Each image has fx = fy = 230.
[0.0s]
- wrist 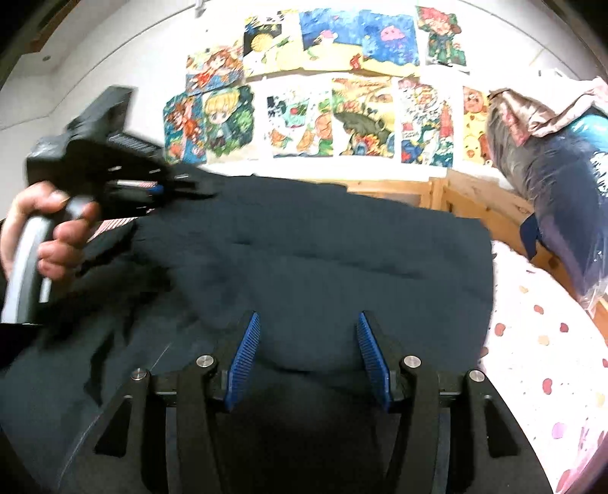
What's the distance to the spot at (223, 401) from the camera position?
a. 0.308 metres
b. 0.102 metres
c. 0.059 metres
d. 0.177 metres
c
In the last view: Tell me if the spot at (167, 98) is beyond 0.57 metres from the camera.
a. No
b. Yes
b
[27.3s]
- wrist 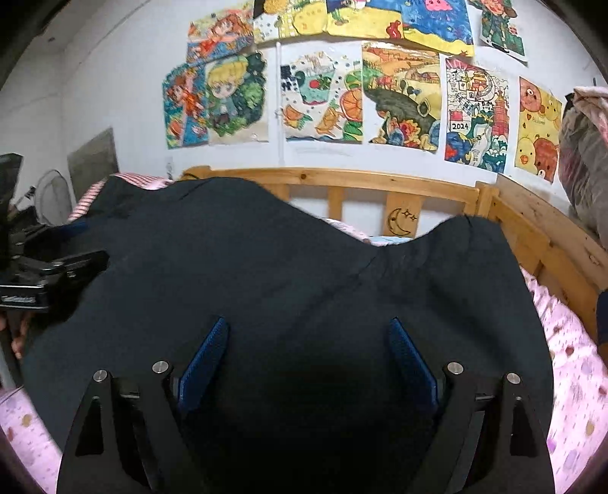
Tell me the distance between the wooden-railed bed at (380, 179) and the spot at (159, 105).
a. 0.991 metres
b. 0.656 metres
a
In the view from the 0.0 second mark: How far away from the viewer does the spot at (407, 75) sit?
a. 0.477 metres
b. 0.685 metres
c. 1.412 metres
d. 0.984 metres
b
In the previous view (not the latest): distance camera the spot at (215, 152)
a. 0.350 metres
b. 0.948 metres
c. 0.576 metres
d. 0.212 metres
b
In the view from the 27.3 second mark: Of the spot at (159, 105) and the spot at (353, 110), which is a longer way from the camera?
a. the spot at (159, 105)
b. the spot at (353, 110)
a
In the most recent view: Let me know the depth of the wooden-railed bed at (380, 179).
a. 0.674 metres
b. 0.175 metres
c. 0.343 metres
a
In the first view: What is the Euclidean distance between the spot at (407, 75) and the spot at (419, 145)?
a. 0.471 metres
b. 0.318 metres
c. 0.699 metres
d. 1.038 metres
b
